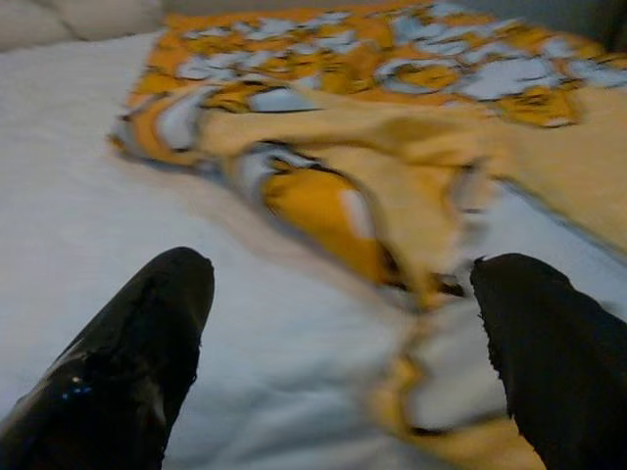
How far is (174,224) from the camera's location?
0.420 meters

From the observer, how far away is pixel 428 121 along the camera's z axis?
1.223 feet

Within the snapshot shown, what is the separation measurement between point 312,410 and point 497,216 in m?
0.201

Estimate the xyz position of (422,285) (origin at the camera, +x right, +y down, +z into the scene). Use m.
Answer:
(0.083, 0.039, 0.295)

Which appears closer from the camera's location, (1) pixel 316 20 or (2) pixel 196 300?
(2) pixel 196 300

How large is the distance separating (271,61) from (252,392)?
0.672 m

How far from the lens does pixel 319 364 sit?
0.303 meters

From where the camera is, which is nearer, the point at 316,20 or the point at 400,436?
the point at 400,436

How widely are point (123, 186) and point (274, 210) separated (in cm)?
23.3

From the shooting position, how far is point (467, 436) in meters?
0.260

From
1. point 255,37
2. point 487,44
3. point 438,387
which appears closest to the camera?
point 438,387

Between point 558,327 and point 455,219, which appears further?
point 455,219

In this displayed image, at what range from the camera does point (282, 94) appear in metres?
0.461

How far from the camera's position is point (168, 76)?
2.566ft

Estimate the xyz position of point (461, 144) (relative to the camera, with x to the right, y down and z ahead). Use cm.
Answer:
(13.6, -8.0, 35.9)

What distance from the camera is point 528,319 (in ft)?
0.257

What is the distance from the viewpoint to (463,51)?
79.1cm

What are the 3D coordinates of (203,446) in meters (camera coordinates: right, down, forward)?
(-0.082, 0.162, 0.303)

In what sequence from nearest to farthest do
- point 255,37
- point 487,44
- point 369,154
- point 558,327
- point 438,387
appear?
point 558,327 < point 438,387 < point 369,154 < point 487,44 < point 255,37

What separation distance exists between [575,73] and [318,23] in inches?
25.93

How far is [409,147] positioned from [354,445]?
263mm

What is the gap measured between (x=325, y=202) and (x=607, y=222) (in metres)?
0.236

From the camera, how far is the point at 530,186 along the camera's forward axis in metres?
0.316
